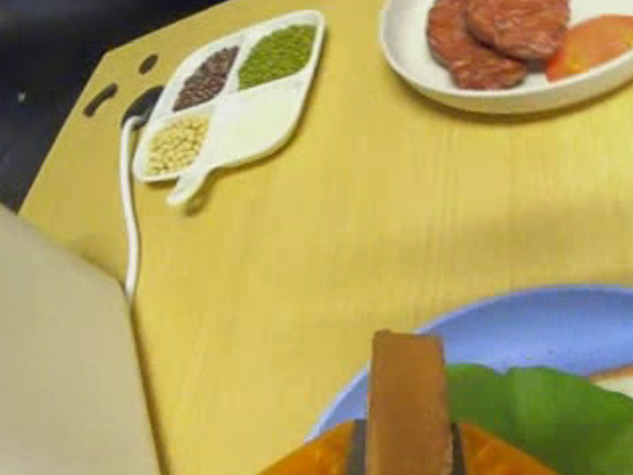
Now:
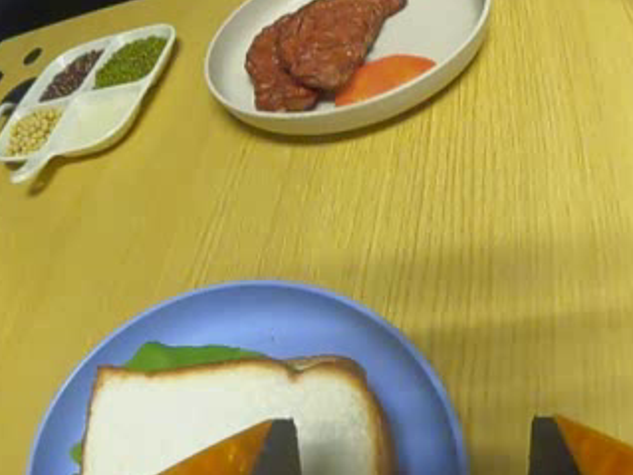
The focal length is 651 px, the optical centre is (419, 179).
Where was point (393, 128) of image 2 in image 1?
[624, 95]
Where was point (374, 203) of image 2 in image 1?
out of view
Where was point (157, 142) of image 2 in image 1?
[335, 139]
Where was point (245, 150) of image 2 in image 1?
[450, 136]
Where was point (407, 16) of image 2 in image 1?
out of view
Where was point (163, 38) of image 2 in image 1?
[310, 26]
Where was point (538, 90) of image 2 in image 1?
out of view
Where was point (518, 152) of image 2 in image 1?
out of view
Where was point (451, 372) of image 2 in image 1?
out of view
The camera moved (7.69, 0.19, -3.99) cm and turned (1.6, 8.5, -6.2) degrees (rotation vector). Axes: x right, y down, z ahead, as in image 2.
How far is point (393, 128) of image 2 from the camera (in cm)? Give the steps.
Same point in image 1: (624, 95)
Lens distortion: too large to triangulate
Estimated depth ≈ 37.7 cm
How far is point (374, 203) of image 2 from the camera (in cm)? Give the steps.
Same point in image 1: out of view, so can't triangulate
Estimated depth ≈ 33.7 cm
